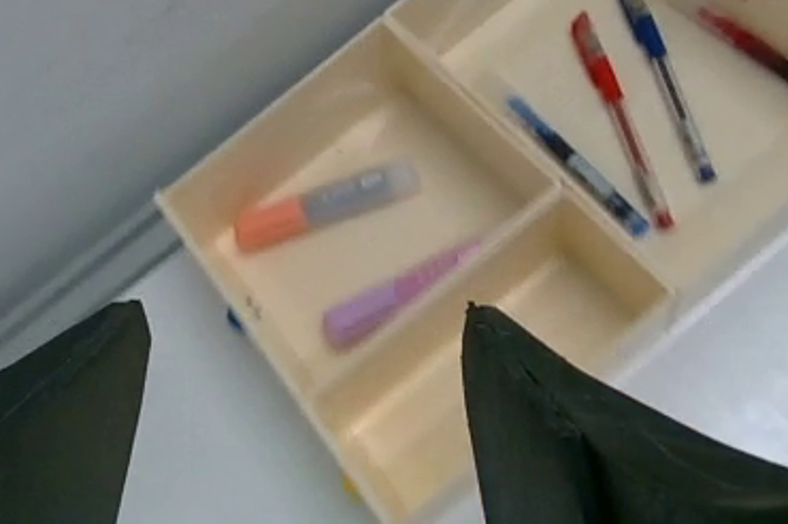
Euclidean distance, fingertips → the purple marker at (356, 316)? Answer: 318 millimeters
